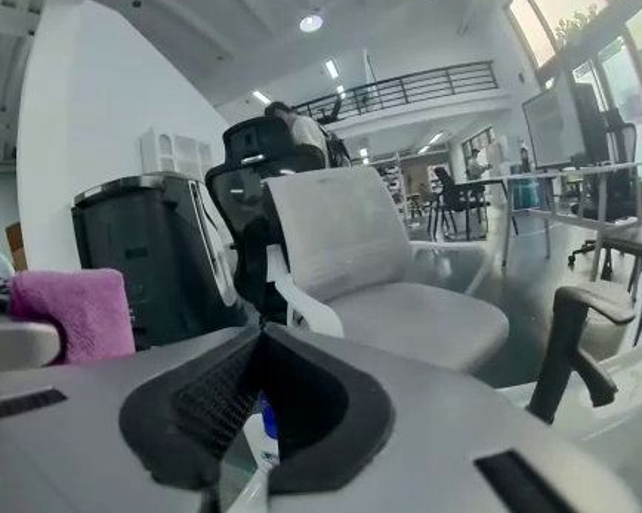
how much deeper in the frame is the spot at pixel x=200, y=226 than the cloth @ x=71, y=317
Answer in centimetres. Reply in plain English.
Approximately 95.3 cm.

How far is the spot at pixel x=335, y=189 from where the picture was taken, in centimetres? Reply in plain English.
Looks like 78.3 cm.

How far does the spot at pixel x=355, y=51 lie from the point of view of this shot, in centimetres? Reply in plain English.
441.3 cm from the camera.

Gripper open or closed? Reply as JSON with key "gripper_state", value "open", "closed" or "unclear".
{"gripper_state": "unclear"}

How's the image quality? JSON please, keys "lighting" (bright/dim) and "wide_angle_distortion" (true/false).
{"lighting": "bright", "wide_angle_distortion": true}

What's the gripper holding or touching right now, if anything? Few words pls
nothing that I can see

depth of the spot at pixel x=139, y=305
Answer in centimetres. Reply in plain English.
Looks like 77.4 cm.

